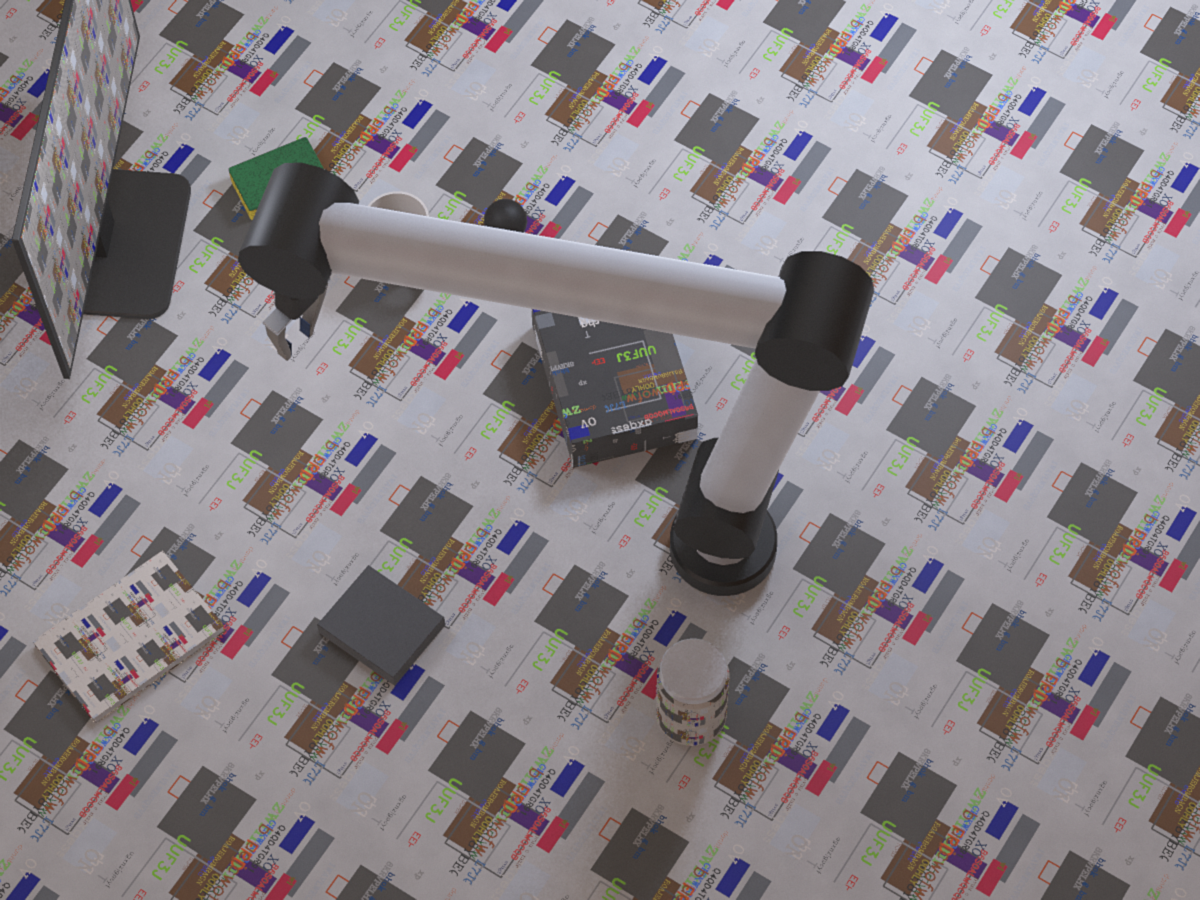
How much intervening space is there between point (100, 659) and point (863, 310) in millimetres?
1062

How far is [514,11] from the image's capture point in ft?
12.342

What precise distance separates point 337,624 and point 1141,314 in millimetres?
1098

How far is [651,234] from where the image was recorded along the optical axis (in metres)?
3.592

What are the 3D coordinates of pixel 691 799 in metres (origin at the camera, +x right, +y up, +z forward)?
(0.107, -0.409, 3.229)

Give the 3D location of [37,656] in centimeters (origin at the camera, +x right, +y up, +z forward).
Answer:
(-67.7, -24.8, 332.3)

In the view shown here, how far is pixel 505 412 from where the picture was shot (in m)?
3.472

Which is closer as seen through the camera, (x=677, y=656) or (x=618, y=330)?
(x=677, y=656)

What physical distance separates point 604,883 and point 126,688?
0.617 meters

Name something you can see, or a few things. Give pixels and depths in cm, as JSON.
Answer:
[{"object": "ball", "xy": [506, 216], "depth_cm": 354.3}, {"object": "monitor", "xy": [88, 204], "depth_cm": 341.2}]

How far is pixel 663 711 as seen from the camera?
3.205 meters

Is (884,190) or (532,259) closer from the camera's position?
(532,259)

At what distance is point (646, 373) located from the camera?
3.422 metres

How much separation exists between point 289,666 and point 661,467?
1.713 feet

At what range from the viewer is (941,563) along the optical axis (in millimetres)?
3367

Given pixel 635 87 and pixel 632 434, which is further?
pixel 635 87

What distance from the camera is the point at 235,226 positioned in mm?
3605

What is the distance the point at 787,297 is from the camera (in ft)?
9.237
